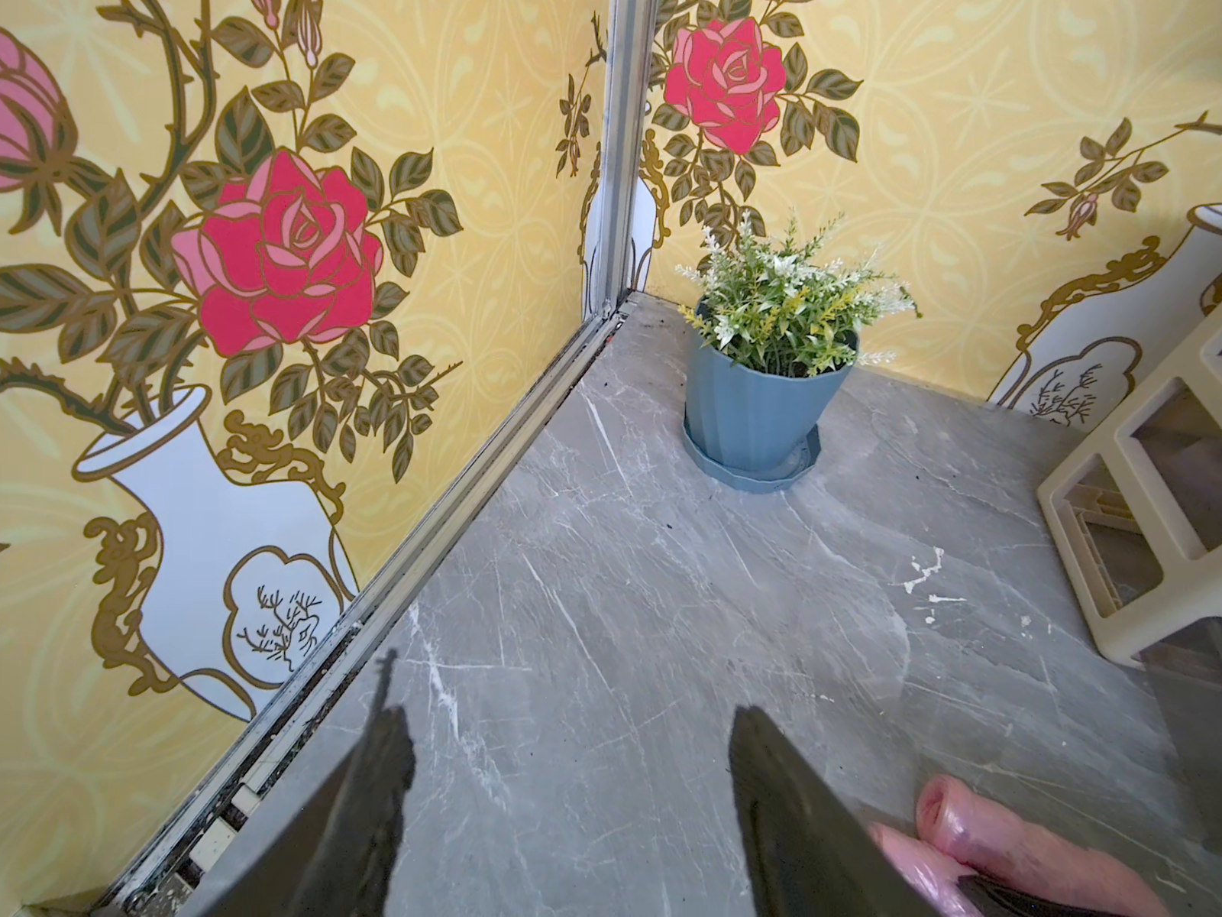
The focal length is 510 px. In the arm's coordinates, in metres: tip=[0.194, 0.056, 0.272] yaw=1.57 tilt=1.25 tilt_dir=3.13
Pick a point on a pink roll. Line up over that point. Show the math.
Pink roll: at (964, 823)
Going straight down, the gripper lands at: (548, 899)
Gap right in the picture ≈ 0.231 m
Gap up in the picture ≈ 0.027 m
Picture right, in the arm's axes = (cos(yaw), sin(yaw)) = (cos(1.57), sin(1.57)) = (0.001, 1.000)
Picture up, in the arm's axes = (-sin(yaw), cos(yaw)) = (-1.000, 0.001)
Move = gap right * picture right + gap up * picture up = 0.231 * (0.001, 1.000) + 0.027 * (-1.000, 0.001) = (-0.027, 0.231) m
Target = tip + move = (0.194, 0.056) + (-0.027, 0.231) = (0.167, 0.287) m
Length of the move = sqrt((-0.027)^2 + 0.231^2) = 0.233 m
Already lined up (within 0.02 m)? 0.233 >= 0.02, so no
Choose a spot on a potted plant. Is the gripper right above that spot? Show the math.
Potted plant: at (781, 313)
Going straight down, the gripper lands at: (548, 899)
Gap right in the picture ≈ 0.162 m
Gap up in the picture ≈ 0.292 m
Picture right, in the arm's axes = (cos(yaw), sin(yaw)) = (cos(1.57), sin(1.57)) = (0.001, 1.000)
Picture up, in the arm's axes = (-sin(yaw), cos(yaw)) = (-1.000, 0.001)
Move = gap right * picture right + gap up * picture up = 0.162 * (0.001, 1.000) + 0.292 * (-1.000, 0.001) = (-0.292, 0.162) m
Target = tip + move = (0.194, 0.056) + (-0.292, 0.162) = (-0.098, 0.218) m
Length of the move = sqrt((-0.292)^2 + 0.162^2) = 0.334 m
Lined up (within 0.02 m)? 0.334 >= 0.02, so no
